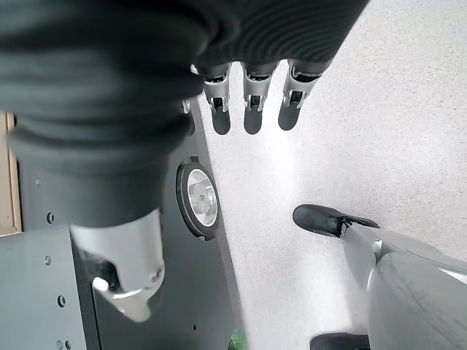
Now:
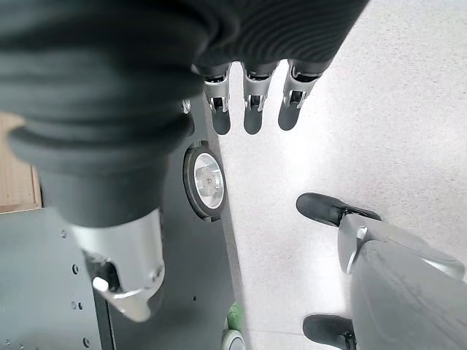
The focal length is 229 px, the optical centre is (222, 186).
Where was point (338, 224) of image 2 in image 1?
[338, 235]
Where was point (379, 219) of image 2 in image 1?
[377, 226]
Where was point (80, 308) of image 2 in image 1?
[67, 347]
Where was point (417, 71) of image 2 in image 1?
[396, 83]
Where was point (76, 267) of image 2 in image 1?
[63, 299]
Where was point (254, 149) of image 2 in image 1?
[246, 163]
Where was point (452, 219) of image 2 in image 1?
[446, 222]
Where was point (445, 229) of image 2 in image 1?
[441, 232]
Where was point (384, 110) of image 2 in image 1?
[370, 120]
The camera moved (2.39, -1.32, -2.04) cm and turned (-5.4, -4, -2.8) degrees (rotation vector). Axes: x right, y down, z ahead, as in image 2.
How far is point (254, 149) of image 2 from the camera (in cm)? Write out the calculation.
Match in image 1: (246, 163)
Lens distortion: small
Corrected for the turn = (246, 163) rotated by (5.4, 4, 2.8) degrees = (264, 142)
Disparity in x = 264 - 254 = 10 px
Pixels from centre = 264 - 222 = 42 px
Depth = (focal length * move right - pixels from centre * move ahead) / disparity = (229 * 2.39 - 42 * (-2.04)) / 10 = (547.31 - (-85.68)) / 10 = 632.99 / 10 = 63.3 cm
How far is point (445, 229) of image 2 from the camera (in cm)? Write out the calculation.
Match in image 1: (441, 232)
Lens distortion: small
Corrected for the turn = (441, 232) rotated by (5.4, 4, 2.8) degrees = (467, 224)
Disparity in x = 467 - 445 = 22 px
Pixels from centre = 467 - 222 = 245 px
Depth = (focal length * move right - pixels from centre * move ahead) / disparity = (229 * 2.39 - 245 * (-2.04)) / 22 = (547.31 - (-499.8)) / 22 = 1047.11 / 22 = 47.6 cm
